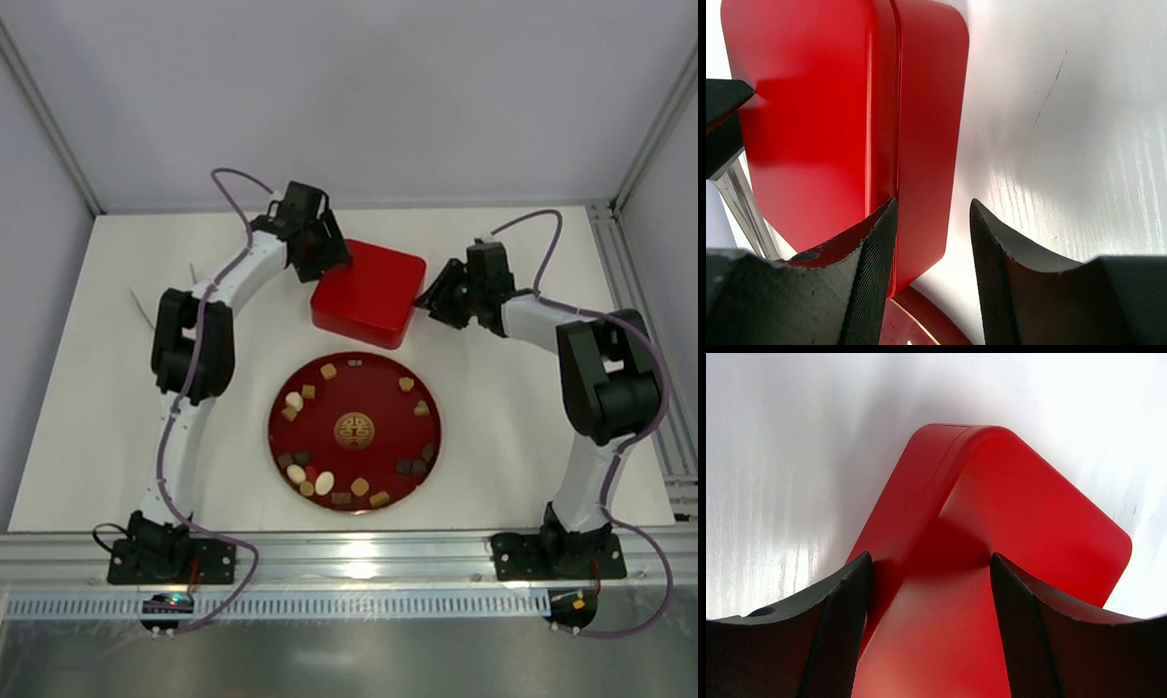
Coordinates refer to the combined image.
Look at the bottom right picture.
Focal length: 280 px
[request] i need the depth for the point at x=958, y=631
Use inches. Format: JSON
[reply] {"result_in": 6.0}
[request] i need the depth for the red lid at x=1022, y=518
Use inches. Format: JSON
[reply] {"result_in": 5.8}
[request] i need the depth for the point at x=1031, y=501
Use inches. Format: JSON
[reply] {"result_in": 5.8}
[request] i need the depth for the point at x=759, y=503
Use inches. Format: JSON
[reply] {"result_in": 5.8}
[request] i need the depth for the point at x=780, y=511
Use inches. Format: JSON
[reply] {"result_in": 6.1}
